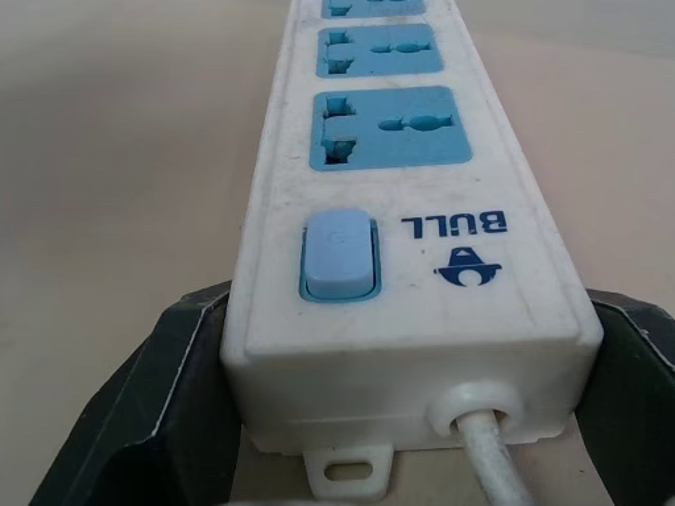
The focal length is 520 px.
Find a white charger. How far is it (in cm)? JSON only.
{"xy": [408, 295], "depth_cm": 7.7}
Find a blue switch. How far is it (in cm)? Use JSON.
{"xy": [340, 269], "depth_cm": 7.7}
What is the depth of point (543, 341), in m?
0.071
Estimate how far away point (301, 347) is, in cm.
7.1
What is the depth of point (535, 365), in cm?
7.5
